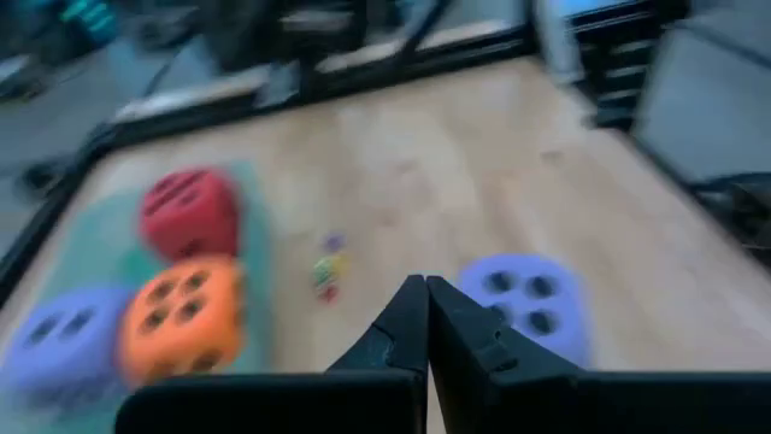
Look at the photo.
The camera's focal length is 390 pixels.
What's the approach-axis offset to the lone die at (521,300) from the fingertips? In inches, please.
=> 4.3 inches.
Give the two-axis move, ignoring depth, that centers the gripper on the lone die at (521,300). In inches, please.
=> Right: 2.7 inches, then down: 2.8 inches.
